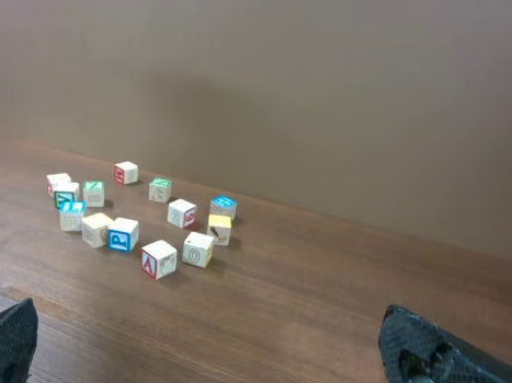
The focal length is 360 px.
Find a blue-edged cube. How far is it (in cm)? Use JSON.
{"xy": [123, 230], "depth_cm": 43.5}
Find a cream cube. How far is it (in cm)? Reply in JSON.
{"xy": [196, 256], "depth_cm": 42.8}
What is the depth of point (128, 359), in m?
0.30
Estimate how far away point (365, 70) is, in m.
0.52
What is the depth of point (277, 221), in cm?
56.6
